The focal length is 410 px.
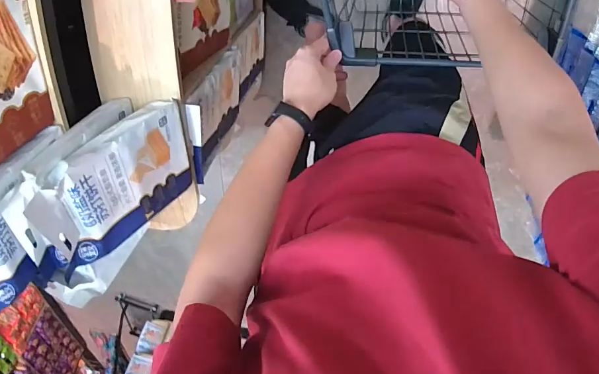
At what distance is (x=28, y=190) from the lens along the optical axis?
563 millimetres

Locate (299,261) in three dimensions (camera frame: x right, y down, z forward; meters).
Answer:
(0.000, 0.070, 0.382)

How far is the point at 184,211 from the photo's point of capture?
95.1cm

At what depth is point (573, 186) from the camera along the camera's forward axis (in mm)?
252

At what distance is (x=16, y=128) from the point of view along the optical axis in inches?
22.52

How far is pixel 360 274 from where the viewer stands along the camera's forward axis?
0.331 metres

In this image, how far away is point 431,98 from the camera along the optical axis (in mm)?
526

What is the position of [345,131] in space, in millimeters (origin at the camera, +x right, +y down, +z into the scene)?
(64, -78, 564)

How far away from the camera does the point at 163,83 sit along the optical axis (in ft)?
2.384

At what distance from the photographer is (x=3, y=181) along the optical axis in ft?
1.768

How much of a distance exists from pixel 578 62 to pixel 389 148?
0.870 metres

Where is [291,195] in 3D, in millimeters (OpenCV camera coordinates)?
(-10, 10, 532)

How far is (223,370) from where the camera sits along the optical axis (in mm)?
317
